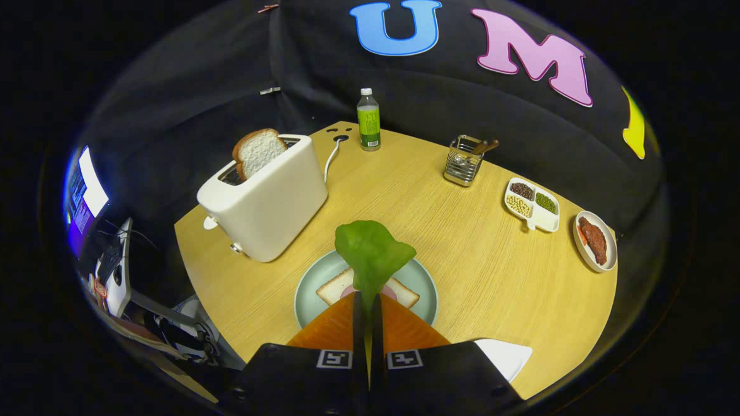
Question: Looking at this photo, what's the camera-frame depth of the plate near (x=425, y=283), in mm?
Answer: The plate near (x=425, y=283) sits about 269 mm away.

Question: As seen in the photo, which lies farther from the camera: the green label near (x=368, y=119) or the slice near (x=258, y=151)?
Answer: The green label lies farther out.

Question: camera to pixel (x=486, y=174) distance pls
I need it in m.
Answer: Somewhere near 0.48 m.

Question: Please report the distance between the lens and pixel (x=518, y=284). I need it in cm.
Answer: That's 26 cm.

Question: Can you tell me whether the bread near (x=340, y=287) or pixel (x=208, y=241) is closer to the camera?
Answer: That's the bread near (x=340, y=287).

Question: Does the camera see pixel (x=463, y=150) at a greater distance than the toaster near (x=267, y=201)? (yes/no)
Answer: yes

